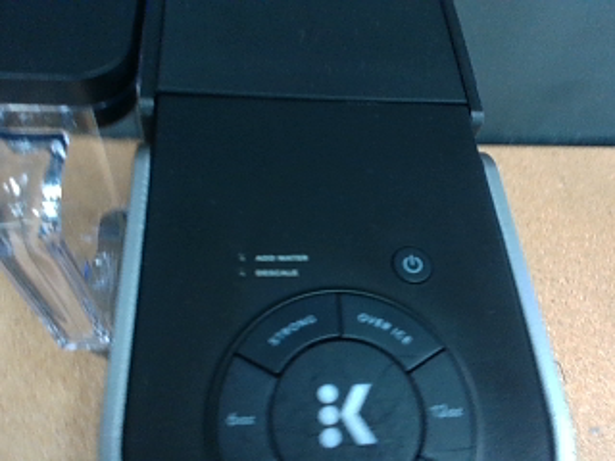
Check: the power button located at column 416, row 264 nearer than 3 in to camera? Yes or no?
No.
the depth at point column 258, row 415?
It's roughly 145 mm from the lens.
